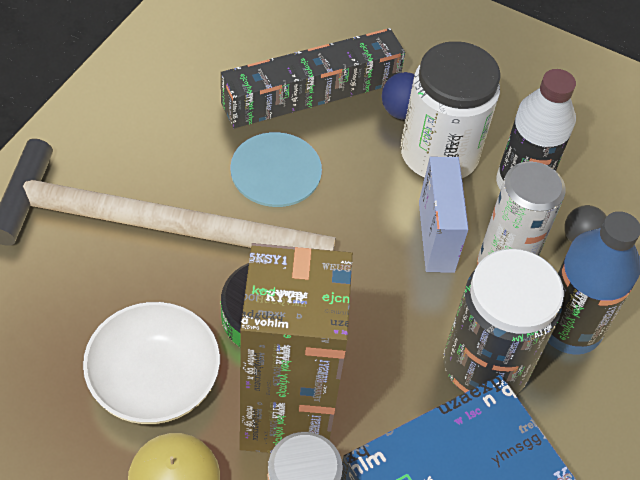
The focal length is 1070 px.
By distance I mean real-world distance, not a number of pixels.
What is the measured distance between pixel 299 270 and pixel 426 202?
287 mm

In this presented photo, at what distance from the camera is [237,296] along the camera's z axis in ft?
3.120

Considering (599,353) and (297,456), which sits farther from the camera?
(599,353)

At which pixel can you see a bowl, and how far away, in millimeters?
(151,362), 943 millimeters

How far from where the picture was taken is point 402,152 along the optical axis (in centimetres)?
108.8

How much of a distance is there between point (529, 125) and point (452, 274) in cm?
15.7

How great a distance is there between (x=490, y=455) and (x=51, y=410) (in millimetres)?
372

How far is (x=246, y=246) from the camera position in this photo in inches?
39.85

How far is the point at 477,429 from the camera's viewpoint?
33.81 inches

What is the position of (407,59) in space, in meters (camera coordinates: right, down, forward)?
(0.096, -0.198, 1.175)

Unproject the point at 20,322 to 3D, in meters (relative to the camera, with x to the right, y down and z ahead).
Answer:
(-0.269, 0.074, 0.962)

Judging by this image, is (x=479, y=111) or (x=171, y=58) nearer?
(x=479, y=111)

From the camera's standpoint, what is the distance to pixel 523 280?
85.9cm

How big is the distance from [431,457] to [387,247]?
0.252m

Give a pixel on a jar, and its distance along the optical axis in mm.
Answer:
(503,320), 838 mm

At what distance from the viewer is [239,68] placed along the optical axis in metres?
1.085

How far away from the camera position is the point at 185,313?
0.943 metres

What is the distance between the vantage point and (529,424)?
2.835 ft

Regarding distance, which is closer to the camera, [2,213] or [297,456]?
[297,456]
